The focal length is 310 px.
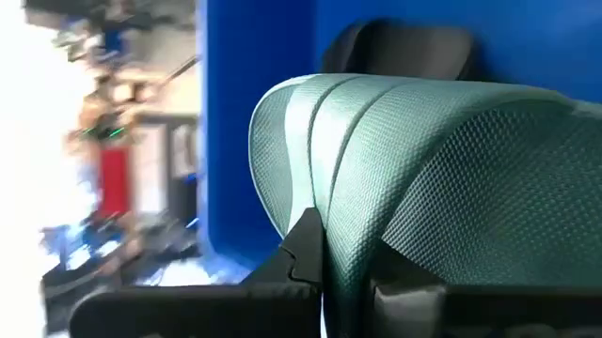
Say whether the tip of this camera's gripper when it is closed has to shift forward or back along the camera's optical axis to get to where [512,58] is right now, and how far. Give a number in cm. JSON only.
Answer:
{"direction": "forward", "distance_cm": 20.5}

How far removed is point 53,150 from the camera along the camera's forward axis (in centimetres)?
306.3

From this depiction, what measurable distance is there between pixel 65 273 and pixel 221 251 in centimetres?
310.6

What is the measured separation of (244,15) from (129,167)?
259.9 cm

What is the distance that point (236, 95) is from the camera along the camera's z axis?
1.557ft

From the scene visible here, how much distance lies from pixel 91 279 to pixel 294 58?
3179 millimetres

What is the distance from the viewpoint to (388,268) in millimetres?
65

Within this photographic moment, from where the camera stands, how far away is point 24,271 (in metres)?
2.834

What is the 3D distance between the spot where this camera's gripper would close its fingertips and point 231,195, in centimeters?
38.1

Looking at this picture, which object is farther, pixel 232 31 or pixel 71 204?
pixel 71 204

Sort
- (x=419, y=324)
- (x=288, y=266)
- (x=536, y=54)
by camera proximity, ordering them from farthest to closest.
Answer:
(x=536, y=54) → (x=288, y=266) → (x=419, y=324)

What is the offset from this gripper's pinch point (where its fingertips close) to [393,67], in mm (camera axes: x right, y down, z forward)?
(109, -158, 292)

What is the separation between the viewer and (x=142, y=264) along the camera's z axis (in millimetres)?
2769

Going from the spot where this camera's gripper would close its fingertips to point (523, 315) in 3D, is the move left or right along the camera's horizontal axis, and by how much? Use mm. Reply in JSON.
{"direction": "right", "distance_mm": 17}

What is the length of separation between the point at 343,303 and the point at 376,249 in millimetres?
17

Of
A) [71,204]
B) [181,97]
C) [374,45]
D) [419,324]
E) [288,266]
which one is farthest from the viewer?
[181,97]

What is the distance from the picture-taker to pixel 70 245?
8.946 ft

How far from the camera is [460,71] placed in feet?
1.073

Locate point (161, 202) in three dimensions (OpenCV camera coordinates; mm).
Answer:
(-1290, 276, 2757)

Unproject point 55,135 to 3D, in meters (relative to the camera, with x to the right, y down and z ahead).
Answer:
(-2.542, -0.374, 3.094)

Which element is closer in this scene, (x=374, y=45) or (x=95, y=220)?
(x=374, y=45)

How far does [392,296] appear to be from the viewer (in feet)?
0.174

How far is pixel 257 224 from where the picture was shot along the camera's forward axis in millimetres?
488

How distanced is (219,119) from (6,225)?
3.604m

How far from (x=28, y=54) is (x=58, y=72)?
0.285 m

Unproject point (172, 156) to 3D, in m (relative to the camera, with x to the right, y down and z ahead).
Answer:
(-1.210, -0.145, 2.813)

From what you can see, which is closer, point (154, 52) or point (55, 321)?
point (55, 321)
